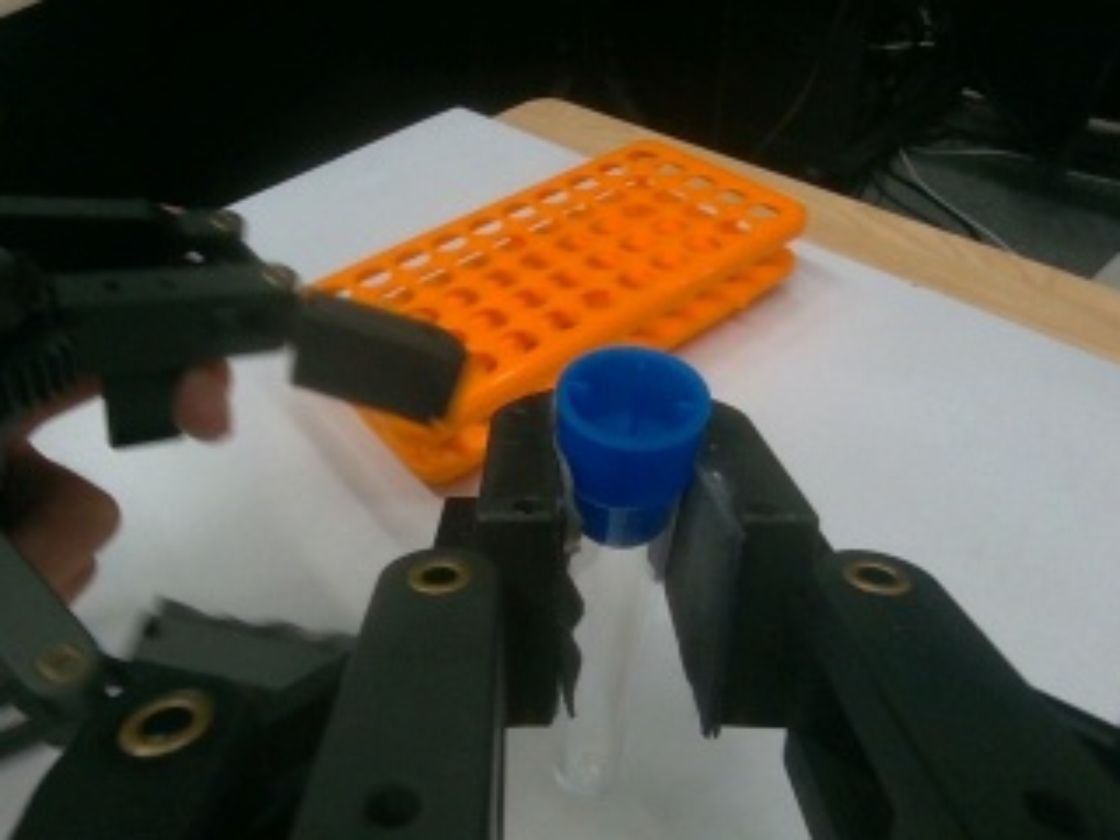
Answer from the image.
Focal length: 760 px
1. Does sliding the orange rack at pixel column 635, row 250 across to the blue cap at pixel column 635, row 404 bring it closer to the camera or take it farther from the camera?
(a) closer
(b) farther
(a)
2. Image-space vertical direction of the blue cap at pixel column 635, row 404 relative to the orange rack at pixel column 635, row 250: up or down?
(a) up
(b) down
(b)
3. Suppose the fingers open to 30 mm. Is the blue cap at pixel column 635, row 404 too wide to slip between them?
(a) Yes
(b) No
(b)
